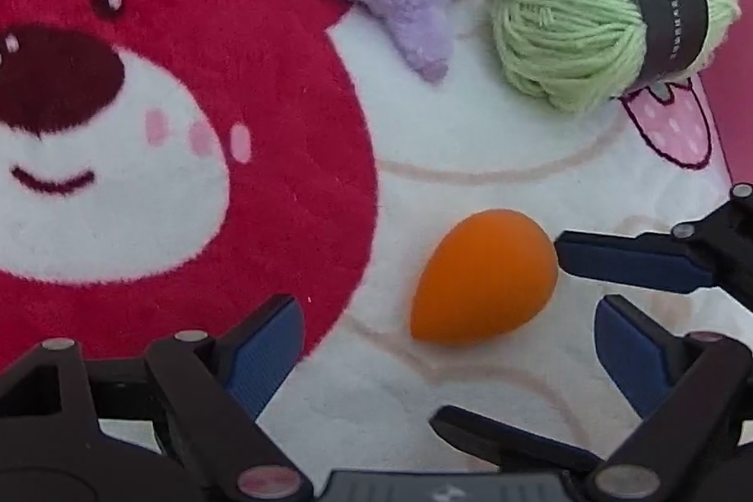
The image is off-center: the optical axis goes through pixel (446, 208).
Q: What would the coordinates of the orange egg-shaped makeup sponge be in the camera's reference frame (x right, y down, z forward), in centimetres?
A: (1.4, 3.5, 18.5)
